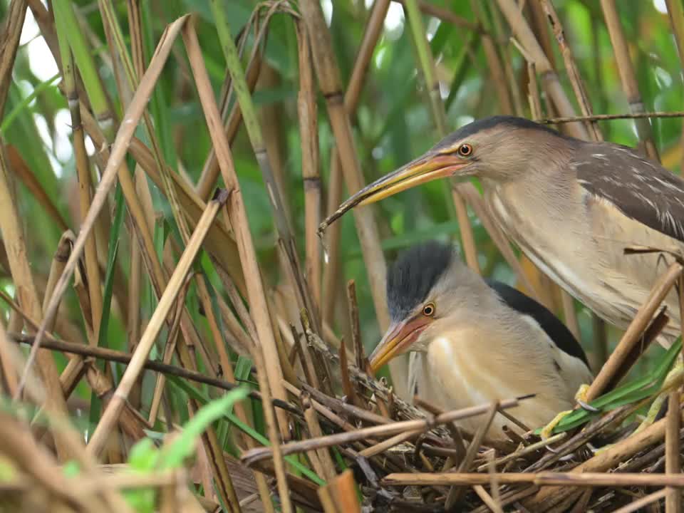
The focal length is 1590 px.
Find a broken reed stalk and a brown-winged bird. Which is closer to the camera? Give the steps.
Broken reed stalk: at (244, 254), depth ~ 59.8 cm
Brown-winged bird: at (605, 221), depth ~ 72.2 cm
Compare the depths: 59.8 < 72.2
Answer: broken reed stalk
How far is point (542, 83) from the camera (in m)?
0.743
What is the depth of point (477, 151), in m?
0.746
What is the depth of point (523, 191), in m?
0.758
